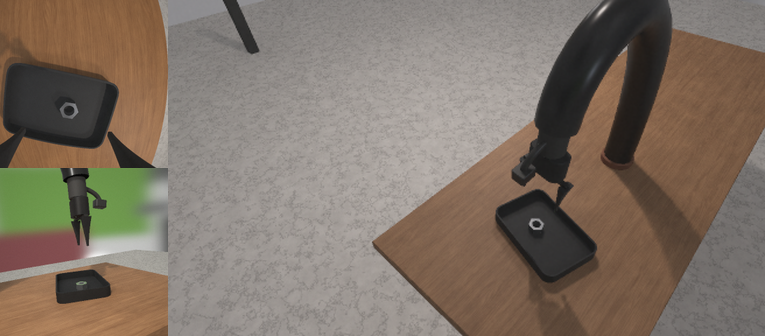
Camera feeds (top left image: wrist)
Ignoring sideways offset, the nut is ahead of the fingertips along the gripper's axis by 12 centimetres.
